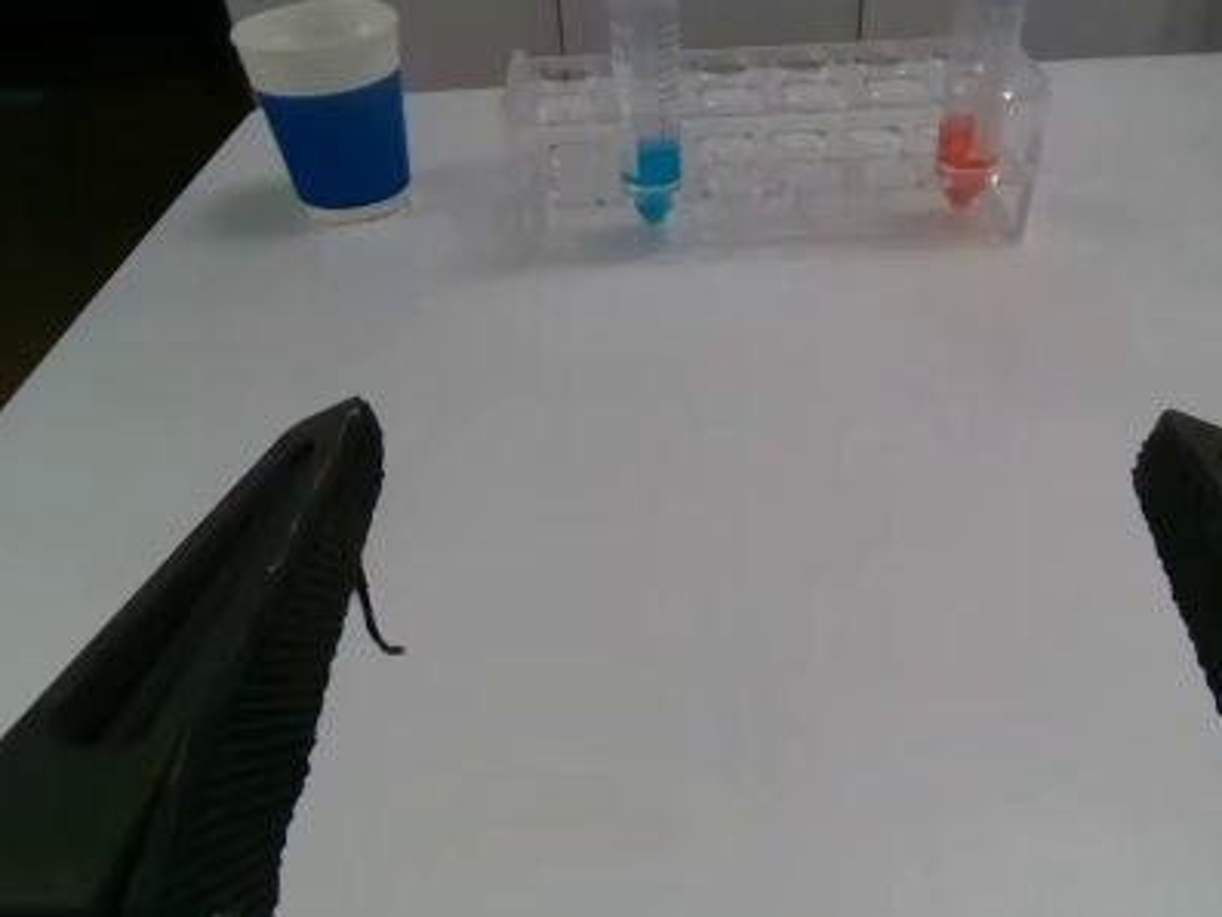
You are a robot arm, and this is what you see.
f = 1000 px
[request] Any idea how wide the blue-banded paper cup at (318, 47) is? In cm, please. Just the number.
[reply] 6.3
